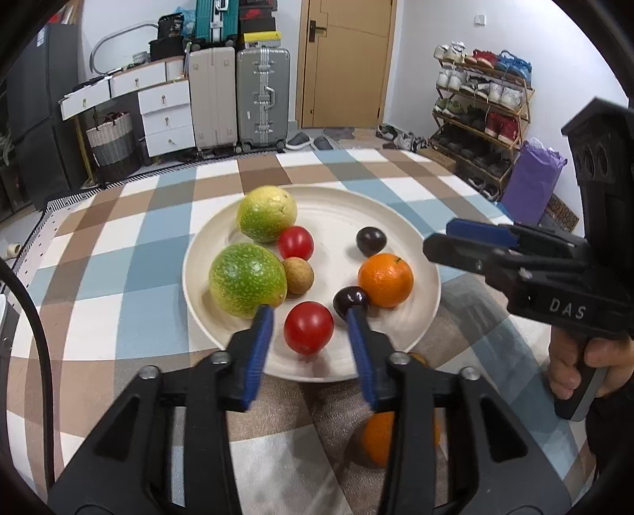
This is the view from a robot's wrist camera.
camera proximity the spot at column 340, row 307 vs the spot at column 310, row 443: The spot at column 310, row 443
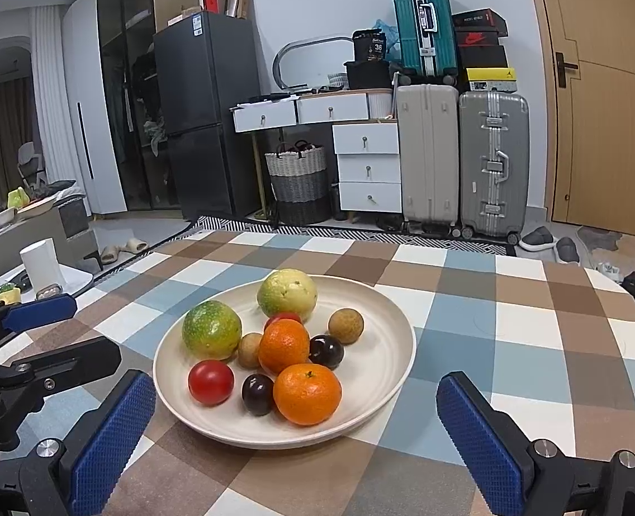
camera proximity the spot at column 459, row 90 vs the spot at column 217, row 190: The spot at column 459, row 90
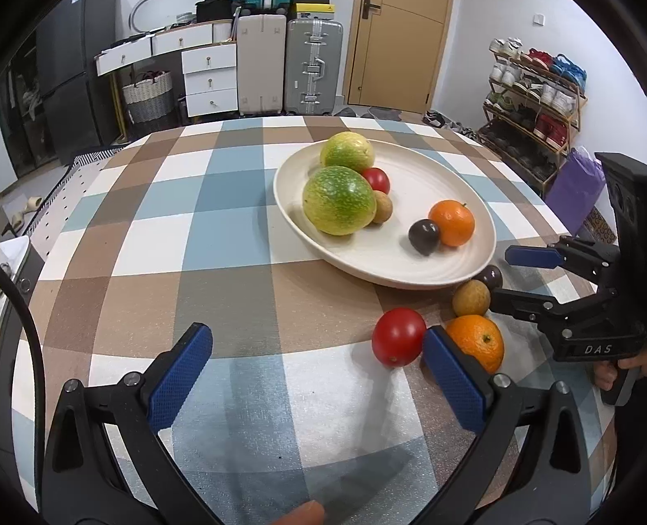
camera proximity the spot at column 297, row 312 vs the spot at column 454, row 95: The spot at column 297, row 312
